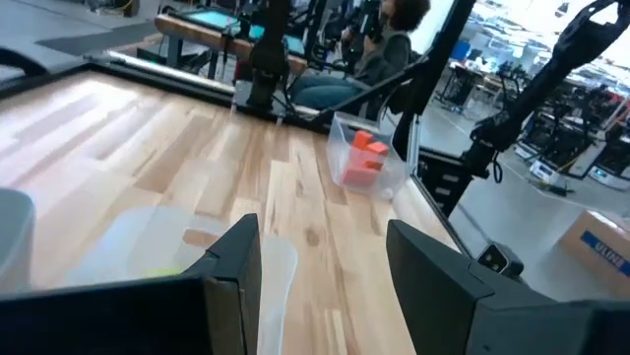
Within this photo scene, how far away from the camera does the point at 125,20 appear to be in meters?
4.242

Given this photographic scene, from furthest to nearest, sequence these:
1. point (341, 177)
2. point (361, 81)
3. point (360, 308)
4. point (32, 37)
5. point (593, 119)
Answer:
point (593, 119), point (32, 37), point (361, 81), point (341, 177), point (360, 308)

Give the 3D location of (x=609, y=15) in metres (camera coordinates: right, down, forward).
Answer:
(0.533, -0.300, 0.576)

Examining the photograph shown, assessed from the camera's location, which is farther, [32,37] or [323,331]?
[32,37]

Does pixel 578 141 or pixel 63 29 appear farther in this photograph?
pixel 578 141

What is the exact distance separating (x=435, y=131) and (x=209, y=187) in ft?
11.816

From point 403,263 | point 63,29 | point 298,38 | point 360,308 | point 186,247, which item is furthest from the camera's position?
point 63,29

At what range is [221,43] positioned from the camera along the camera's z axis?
161.3 centimetres

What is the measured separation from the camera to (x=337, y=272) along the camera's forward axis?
0.382 m

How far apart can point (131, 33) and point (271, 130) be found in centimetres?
418.2

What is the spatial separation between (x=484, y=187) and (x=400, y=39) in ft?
7.181

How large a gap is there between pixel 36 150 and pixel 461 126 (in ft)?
15.116

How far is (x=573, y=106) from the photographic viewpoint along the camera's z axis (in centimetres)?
390.8

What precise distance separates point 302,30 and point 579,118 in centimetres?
369.0

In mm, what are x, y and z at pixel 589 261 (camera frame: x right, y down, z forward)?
(2218, 663, 2570)

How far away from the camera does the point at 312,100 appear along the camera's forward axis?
211.9 centimetres

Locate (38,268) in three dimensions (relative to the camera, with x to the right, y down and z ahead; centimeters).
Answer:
(-23.9, 7.6, 27.1)

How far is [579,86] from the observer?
382.6 cm

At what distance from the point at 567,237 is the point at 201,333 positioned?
3.524 metres

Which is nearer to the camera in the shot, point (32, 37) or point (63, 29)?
point (32, 37)

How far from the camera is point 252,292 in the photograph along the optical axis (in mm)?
78

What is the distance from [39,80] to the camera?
0.538 metres

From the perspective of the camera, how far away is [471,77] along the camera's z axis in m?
4.585
